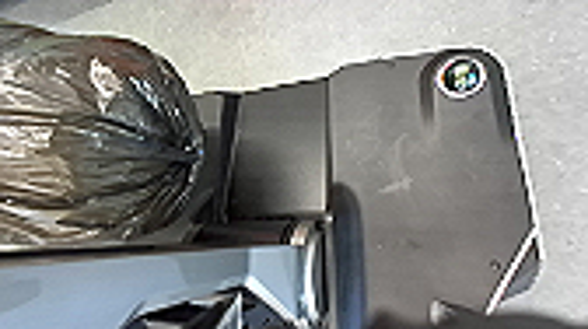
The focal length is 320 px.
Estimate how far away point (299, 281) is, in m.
0.328
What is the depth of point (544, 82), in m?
0.603
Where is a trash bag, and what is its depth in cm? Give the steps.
Pixel: (99, 131)
Endpoints: (101, 36), (101, 236)
Size in pixels = 236 - 36 = 200 px
Physical size ≈ 19.5 cm
Distance from the camera = focal length · physical size / size in pixels = 320 · 19.5 / 200 = 31.2 cm
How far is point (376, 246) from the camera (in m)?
0.383
